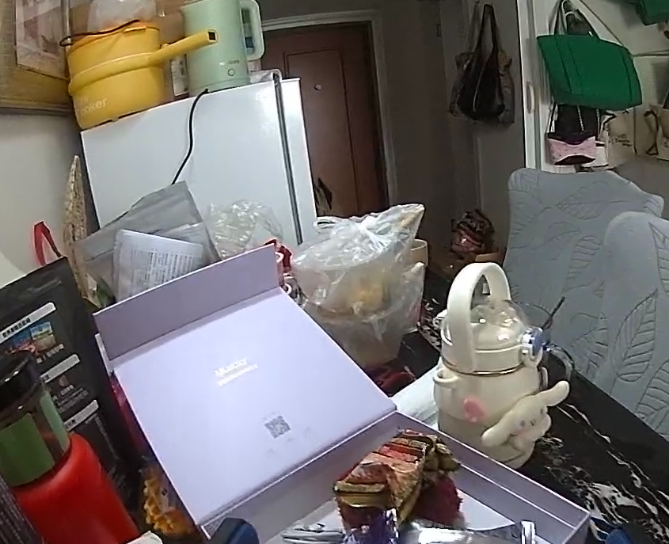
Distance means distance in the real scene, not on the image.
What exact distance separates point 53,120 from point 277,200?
603mm

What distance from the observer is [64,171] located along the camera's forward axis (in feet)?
3.41

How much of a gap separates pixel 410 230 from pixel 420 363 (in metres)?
0.18

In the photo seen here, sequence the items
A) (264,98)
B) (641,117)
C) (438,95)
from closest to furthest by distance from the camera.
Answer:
1. (264,98)
2. (641,117)
3. (438,95)

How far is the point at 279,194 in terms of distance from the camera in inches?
44.50

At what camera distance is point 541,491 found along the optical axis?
1.047ft

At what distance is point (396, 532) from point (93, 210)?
1014mm

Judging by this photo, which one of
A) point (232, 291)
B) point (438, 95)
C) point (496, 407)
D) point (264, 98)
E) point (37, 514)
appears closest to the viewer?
point (37, 514)

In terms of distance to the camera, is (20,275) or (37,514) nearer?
(37,514)

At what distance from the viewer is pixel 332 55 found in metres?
3.79

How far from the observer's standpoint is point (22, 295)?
0.39 metres

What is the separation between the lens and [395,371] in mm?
623

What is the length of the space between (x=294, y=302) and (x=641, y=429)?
16.68 inches

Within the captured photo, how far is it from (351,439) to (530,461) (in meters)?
0.18

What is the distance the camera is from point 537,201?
1.01m

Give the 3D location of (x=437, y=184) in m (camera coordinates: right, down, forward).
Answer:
(0.693, -0.625, 3.328)

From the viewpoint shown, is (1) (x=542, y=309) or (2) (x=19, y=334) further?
(1) (x=542, y=309)

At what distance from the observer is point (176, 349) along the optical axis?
499mm

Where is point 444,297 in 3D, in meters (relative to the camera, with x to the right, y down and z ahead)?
(0.199, 0.044, 0.866)

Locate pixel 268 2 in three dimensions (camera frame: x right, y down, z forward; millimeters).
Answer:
(-538, -1923, 3052)

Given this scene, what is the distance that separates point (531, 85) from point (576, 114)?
0.23 m

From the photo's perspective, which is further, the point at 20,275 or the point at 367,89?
the point at 367,89

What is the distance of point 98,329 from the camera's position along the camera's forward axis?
0.47 m
